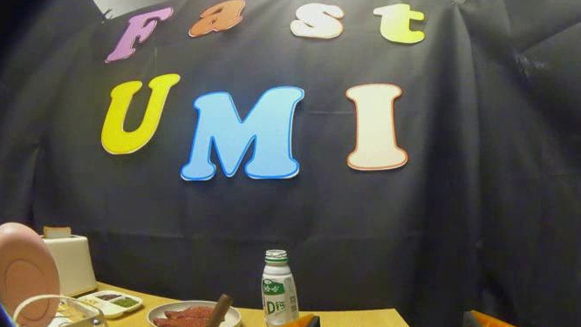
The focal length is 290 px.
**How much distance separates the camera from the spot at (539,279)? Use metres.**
0.387

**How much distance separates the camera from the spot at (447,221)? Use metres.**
0.679

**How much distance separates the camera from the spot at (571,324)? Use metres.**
0.255

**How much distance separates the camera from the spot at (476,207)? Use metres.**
0.648

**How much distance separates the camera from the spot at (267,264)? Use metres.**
0.460

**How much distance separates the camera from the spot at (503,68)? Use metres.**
0.607

